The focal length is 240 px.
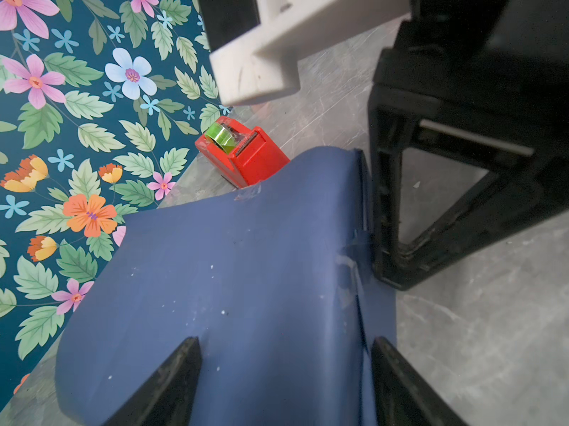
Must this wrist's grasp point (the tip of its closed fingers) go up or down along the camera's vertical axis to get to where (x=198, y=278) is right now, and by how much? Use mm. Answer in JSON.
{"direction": "up", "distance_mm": 18}

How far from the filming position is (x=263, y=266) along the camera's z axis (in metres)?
0.105

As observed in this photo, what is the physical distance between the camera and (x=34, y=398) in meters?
0.316

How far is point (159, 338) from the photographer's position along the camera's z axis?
0.120m

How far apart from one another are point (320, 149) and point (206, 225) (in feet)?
0.289

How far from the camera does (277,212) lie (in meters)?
0.121

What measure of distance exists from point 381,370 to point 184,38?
0.705 metres

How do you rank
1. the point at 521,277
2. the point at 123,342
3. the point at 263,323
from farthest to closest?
the point at 123,342, the point at 521,277, the point at 263,323

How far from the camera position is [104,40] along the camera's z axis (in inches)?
18.19

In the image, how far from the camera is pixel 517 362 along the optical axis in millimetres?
101

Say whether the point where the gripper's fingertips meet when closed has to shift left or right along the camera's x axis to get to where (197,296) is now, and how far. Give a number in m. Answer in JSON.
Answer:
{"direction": "left", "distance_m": 0.045}

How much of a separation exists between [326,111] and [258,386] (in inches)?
12.69

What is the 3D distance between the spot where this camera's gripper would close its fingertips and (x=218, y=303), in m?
0.036

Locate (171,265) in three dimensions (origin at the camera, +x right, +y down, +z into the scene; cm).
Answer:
(-7.3, 3.2, 15.6)

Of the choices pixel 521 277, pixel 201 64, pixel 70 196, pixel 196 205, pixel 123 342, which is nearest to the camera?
pixel 521 277

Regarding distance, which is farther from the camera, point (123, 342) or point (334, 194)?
point (123, 342)

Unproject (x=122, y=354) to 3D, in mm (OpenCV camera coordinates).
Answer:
(-88, 72, 131)

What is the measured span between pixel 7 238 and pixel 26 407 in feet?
0.761

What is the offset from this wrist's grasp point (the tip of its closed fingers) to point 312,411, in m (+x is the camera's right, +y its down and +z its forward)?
(0.007, -0.002, -0.031)

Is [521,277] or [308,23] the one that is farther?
[521,277]

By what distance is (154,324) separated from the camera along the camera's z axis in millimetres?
130

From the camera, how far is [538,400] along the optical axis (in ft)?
0.303

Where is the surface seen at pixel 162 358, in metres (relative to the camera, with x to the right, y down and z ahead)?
(-0.055, 0.062, 0.109)

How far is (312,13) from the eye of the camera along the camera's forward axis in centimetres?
7.6

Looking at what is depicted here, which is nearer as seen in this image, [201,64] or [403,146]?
[403,146]

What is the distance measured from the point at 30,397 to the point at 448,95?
21.15 inches

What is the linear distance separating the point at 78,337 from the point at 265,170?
199 millimetres
